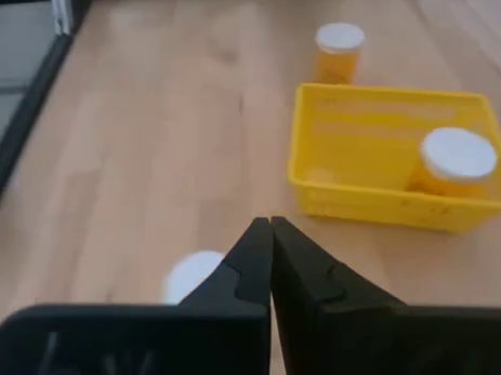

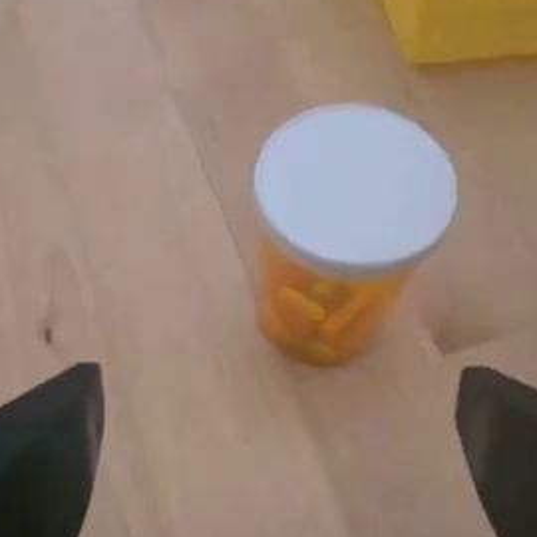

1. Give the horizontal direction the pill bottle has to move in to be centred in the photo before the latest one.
left
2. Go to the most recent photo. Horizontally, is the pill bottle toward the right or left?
right
